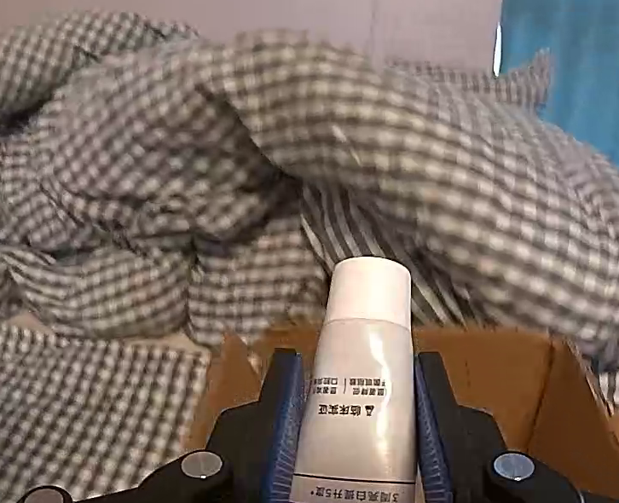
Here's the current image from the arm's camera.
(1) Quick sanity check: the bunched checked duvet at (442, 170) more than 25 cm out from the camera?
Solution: yes
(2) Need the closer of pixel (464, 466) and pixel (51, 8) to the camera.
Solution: pixel (464, 466)
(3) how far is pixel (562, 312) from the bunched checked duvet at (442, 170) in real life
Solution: 13.8 cm
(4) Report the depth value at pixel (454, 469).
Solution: 7.6 cm
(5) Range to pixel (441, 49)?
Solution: 126.7 cm
